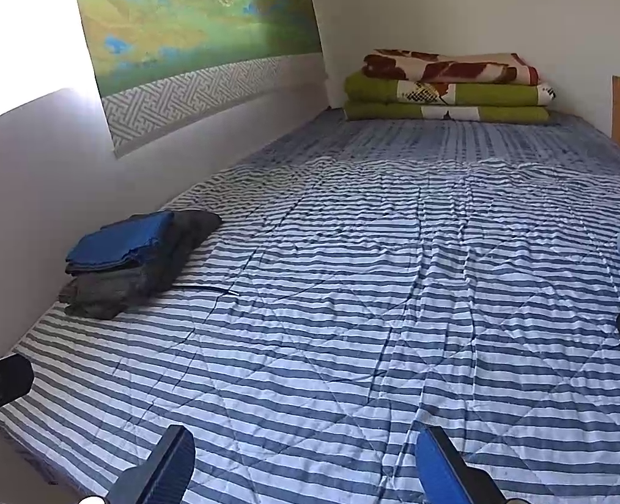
How much distance separates the camera from point column 607, row 375? Reply in plain English. That's 0.278 m.
Which sits closer to the camera, point column 273, row 257 or point column 209, row 479, in this frame? Reply in plain English. point column 209, row 479
Has point column 421, row 426 got more than 0.6 m of space between it and the camera? no
